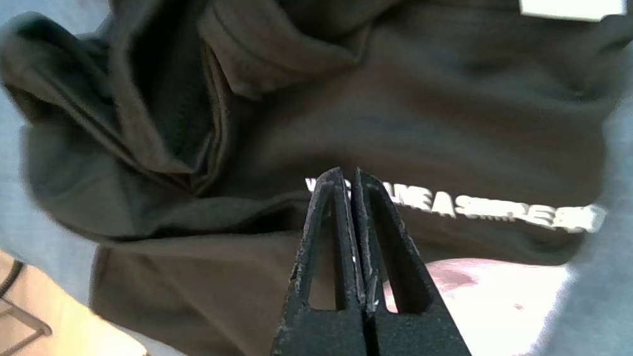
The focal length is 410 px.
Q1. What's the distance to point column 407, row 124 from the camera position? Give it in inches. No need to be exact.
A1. about 5 in

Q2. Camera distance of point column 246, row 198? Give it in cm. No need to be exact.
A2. about 17 cm

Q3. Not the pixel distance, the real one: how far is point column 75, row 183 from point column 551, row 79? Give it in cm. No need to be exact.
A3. about 19 cm

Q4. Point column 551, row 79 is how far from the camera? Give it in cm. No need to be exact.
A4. about 13 cm

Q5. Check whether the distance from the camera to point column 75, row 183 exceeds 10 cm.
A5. yes

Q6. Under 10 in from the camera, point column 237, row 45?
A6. yes

